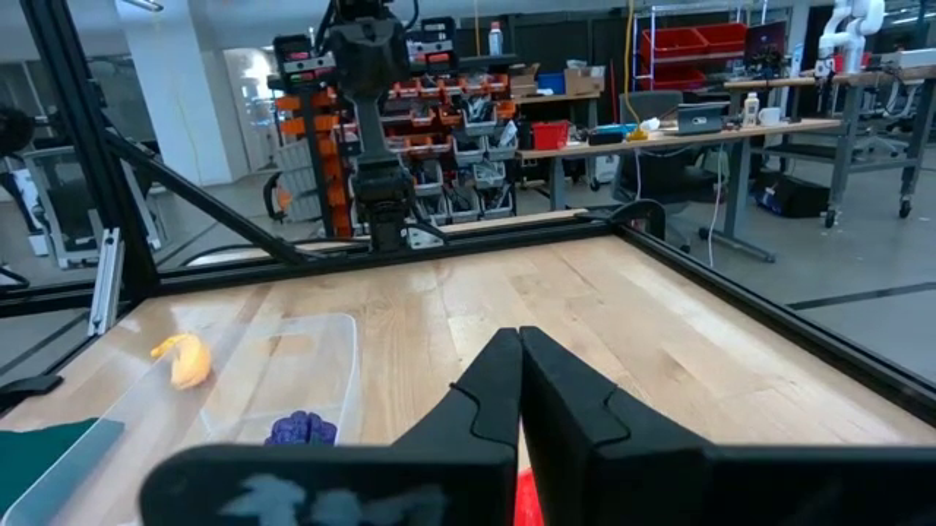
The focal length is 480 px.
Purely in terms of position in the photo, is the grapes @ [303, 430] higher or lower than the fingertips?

lower

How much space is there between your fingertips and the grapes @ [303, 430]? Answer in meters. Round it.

about 0.24 metres

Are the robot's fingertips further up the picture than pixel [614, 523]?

yes

